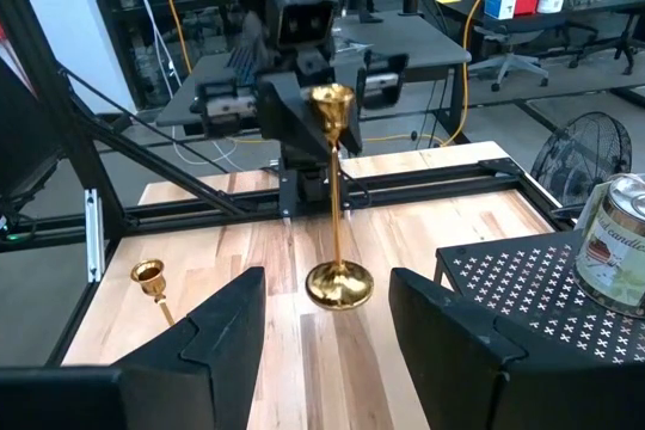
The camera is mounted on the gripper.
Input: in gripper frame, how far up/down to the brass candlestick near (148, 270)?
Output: down 5.2 inches
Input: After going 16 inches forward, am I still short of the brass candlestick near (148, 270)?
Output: no
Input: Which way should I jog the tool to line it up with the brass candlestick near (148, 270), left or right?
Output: left
